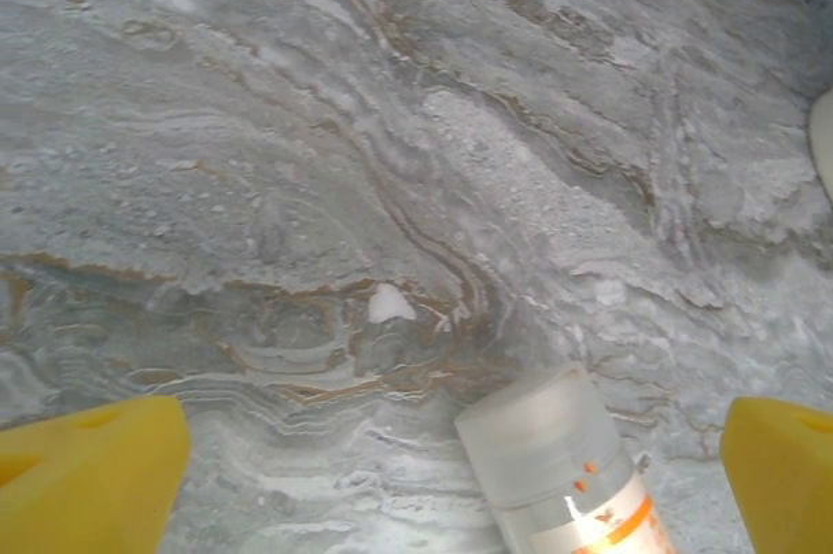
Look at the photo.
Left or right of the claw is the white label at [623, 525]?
right

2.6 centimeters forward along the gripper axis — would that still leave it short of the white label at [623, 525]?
yes

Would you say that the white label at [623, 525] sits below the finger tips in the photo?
yes

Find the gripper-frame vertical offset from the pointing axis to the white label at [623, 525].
down: 9.9 centimeters

